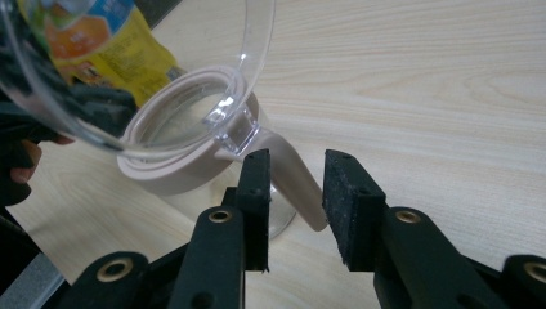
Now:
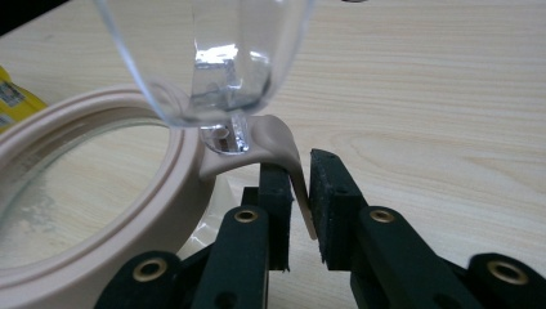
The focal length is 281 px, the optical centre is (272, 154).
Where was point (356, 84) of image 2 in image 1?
[488, 23]
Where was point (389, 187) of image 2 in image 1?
[541, 120]
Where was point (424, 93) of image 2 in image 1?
out of view
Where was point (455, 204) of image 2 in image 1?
out of view
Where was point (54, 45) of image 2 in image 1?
[185, 36]
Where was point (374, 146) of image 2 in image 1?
[517, 83]
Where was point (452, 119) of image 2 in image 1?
out of view
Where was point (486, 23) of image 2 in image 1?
out of view
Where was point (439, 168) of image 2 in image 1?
out of view
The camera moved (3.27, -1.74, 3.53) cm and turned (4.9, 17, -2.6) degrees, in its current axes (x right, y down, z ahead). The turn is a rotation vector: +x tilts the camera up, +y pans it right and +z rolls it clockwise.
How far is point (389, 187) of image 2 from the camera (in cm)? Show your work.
In image 1: (541, 120)
Lens distortion: small
With the camera's turn undone = (541, 120) rotated by (-4.9, -17, 2.6) degrees = (413, 157)
Shift in y = 157 − 187 = -30 px
Pixels from centre = 157 − 154 = 3 px
Depth = (focal length × move down − pixels from centre × move ahead) / shift = (281 × (-1.74) − 3 × 3.53) / (-30) = (-488.94 − 10.59) / (-30) = -499.53 / (-30) = 16.7 cm
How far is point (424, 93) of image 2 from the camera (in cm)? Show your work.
In image 1: out of view, so can't triangulate
Depth by eye ≈ 21.5 cm
